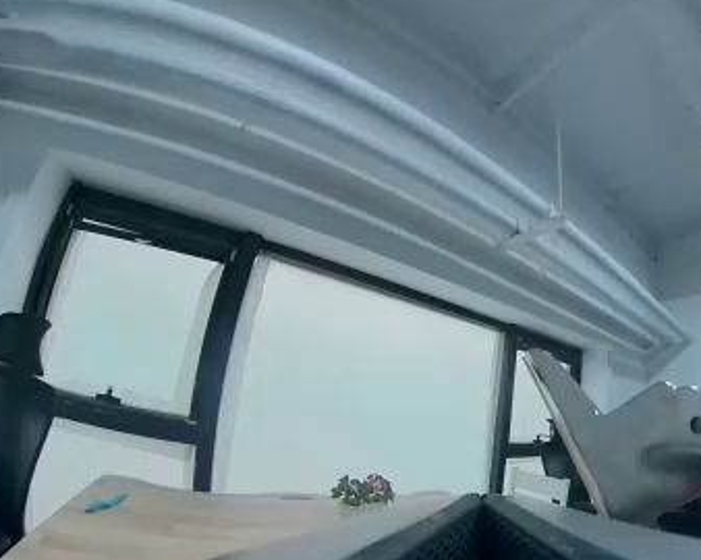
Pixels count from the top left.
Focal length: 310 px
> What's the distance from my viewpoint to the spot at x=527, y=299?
168.5 cm.
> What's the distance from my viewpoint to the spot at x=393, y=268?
155.4 cm.
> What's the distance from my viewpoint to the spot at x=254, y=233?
155.0 cm.
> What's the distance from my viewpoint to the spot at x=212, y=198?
130.8 cm.
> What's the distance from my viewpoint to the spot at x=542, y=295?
173.1 cm.
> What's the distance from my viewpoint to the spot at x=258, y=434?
139.9 cm.
